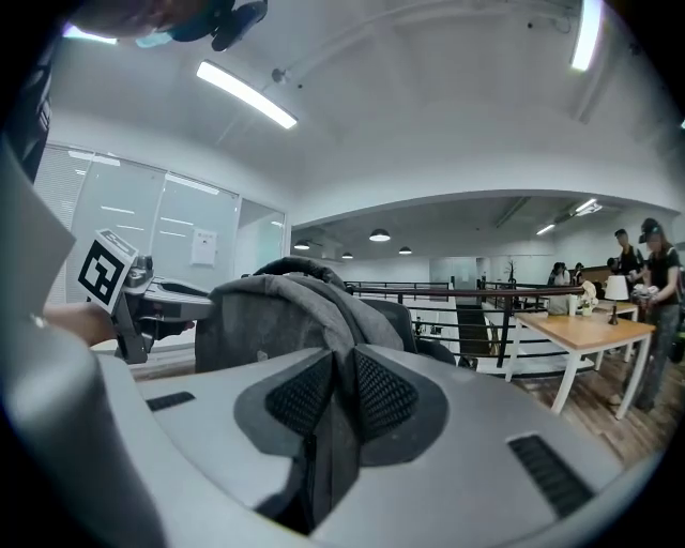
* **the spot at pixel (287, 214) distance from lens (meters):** 3.011
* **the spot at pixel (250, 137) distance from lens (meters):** 2.047
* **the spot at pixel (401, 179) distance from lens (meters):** 2.011
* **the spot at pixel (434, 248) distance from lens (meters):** 5.353
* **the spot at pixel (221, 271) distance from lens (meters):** 1.972
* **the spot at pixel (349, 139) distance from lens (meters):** 2.518
